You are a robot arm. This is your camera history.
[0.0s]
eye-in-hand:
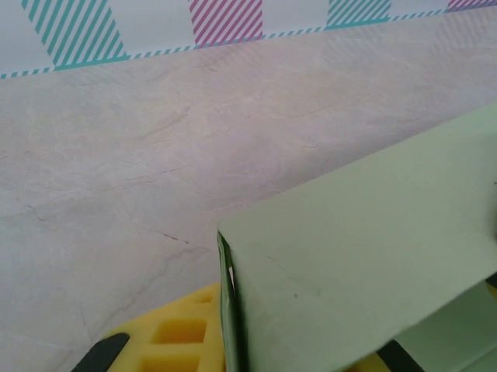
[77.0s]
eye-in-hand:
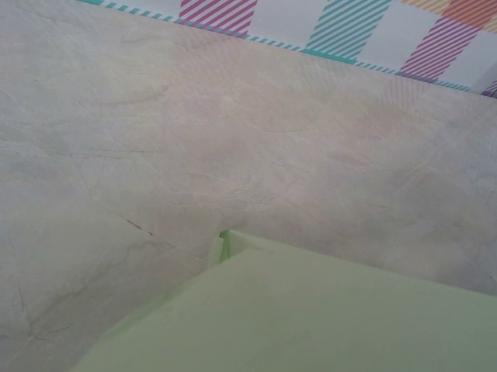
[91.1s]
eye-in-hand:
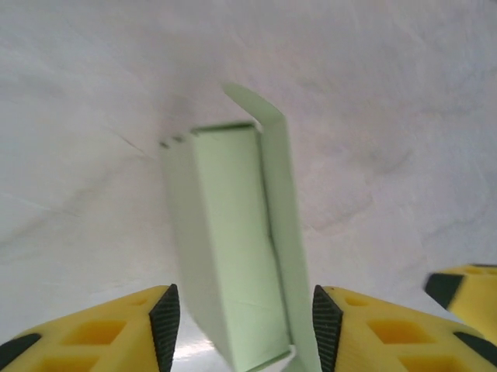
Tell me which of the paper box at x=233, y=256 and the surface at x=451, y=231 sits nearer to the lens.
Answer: The paper box at x=233, y=256
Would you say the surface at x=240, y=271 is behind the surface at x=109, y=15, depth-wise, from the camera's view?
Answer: No
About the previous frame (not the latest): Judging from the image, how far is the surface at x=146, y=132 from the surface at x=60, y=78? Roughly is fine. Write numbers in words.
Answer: Eight centimetres
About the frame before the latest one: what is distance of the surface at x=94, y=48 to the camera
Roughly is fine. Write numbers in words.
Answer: Twenty-six centimetres
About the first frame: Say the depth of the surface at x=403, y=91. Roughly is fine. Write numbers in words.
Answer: Twenty-eight centimetres
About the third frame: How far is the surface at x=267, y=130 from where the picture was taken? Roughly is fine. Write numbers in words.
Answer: Seventeen centimetres
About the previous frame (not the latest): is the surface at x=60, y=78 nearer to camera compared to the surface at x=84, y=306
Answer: No
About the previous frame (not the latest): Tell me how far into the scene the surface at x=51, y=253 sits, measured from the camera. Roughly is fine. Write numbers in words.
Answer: Fifteen centimetres
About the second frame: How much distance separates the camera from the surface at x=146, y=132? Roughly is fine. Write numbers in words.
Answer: Twenty-two centimetres
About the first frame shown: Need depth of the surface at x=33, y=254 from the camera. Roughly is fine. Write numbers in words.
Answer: Eighteen centimetres
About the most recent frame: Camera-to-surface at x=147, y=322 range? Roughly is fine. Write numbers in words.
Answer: Seven centimetres
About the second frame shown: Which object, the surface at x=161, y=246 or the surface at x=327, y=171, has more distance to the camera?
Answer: The surface at x=327, y=171
